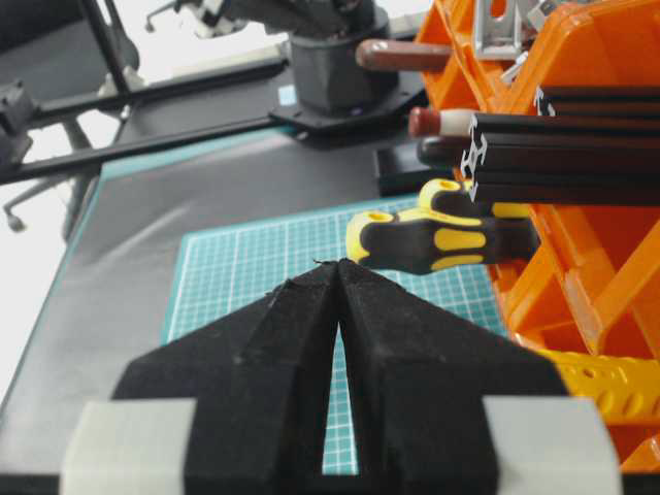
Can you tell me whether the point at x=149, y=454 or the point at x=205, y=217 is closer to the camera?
The point at x=149, y=454
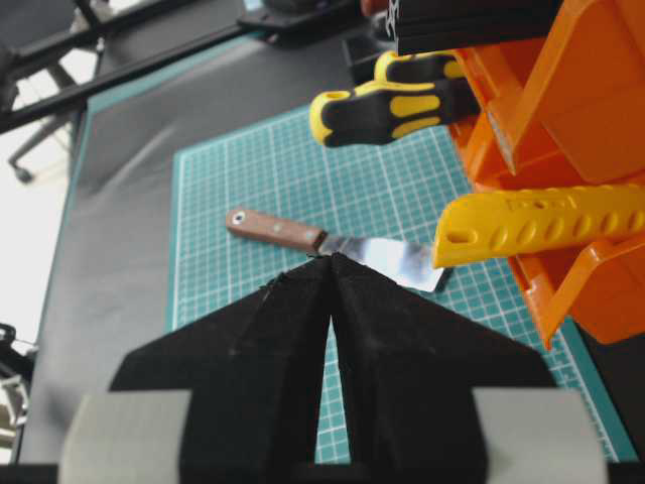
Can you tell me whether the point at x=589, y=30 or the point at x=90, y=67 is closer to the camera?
The point at x=589, y=30
